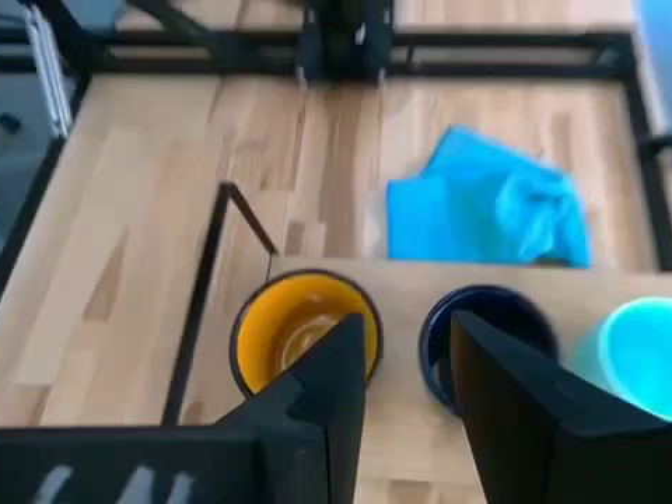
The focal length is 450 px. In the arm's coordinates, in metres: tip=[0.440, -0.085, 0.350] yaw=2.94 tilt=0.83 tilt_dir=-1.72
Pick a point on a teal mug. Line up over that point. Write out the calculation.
Teal mug: pixel (661, 356)
Where the gripper would land: (400, 437)
Gap right in the picture ≈ 0.203 m
Gap up in the picture ≈ 0.055 m
Picture right, in the arm's axes = (cos(yaw), sin(yaw)) = (cos(2.94), sin(2.94)) = (-0.980, 0.200)
Picture up, in the arm's axes = (-sin(yaw), cos(yaw)) = (-0.200, -0.980)
Move = gap right · picture right + gap up · picture up = 0.203 · (-0.980, 0.200) + 0.055 · (-0.200, -0.980) = (-0.210, -0.013) m
New position = tip + move = (0.440, -0.085) + (-0.210, -0.013) = (0.230, -0.098) m
Distance to move = √((-0.210)² + (-0.013)²) = 0.210 m
Lined up before moving (within 0.02 m)? 0.210 ≥ 0.02, so no
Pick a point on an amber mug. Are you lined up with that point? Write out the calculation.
Amber mug: pixel (291, 325)
Where the gripper would land: (400, 437)
Gap right in the picture ≈ -0.089 m
Gap up in the picture ≈ 0.083 m
Picture right, in the arm's axes = (cos(yaw), sin(yaw)) = (cos(2.94), sin(2.94)) = (-0.980, 0.200)
Picture up, in the arm's axes = (-sin(yaw), cos(yaw)) = (-0.200, -0.980)
Move = gap right · picture right + gap up · picture up = -0.089 · (-0.980, 0.200) + 0.083 · (-0.200, -0.980) = (0.071, -0.099) m
New position = tip + move = (0.440, -0.085) + (0.071, -0.099) = (0.511, -0.184) m
Distance to move = √(0.071² + (-0.099)²) = 0.122 m
Lined up (within 0.02 m)? 0.122 ≥ 0.02, so no
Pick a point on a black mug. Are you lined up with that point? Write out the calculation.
Black mug: pixel (513, 311)
Where the gripper would land: (400, 437)
Gap right in the picture ≈ 0.086 m
Gap up in the picture ≈ 0.084 m
Picture right, in the arm's axes = (cos(yaw), sin(yaw)) = (cos(2.94), sin(2.94)) = (-0.980, 0.200)
Picture up, in the arm's axes = (-sin(yaw), cos(yaw)) = (-0.200, -0.980)
Move = gap right · picture right + gap up · picture up = 0.086 · (-0.980, 0.200) + 0.084 · (-0.200, -0.980) = (-0.101, -0.065) m
New position = tip + move = (0.440, -0.085) + (-0.101, -0.065) = (0.339, -0.150) m
Distance to move = √((-0.101)² + (-0.065)²) = 0.120 m
Lined up (within 0.02 m)? 0.120 ≥ 0.02, so no
